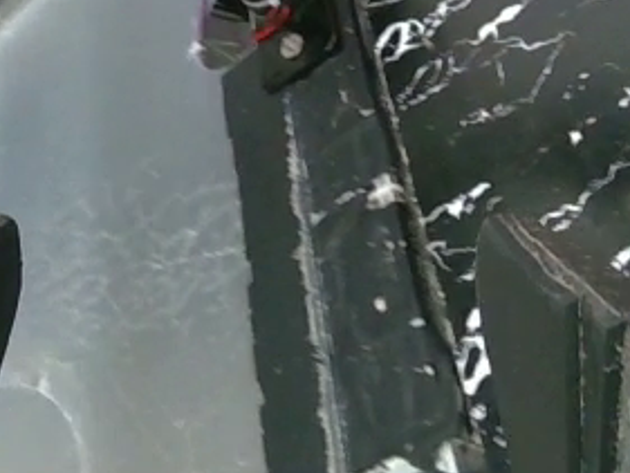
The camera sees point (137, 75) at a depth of 76.6 cm.
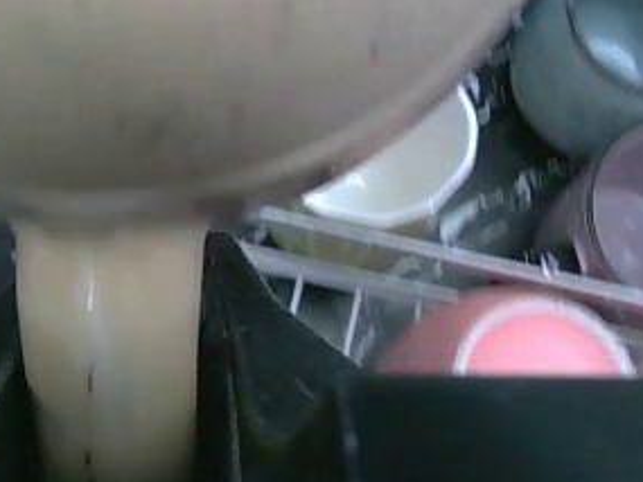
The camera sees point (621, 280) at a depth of 36.6 cm.
